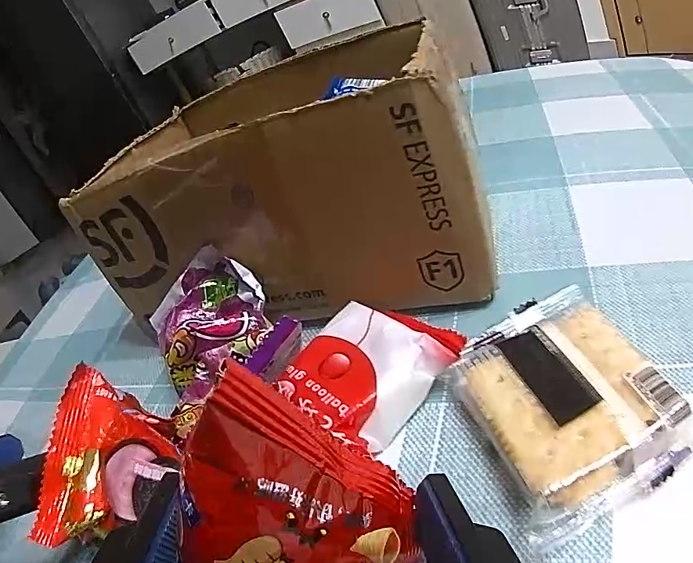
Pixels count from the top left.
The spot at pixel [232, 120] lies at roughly 0.33 meters from the camera.
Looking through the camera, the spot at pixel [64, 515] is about 0.11 meters away.
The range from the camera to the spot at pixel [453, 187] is 0.17 meters.
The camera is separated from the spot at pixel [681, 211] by 0.20 meters.
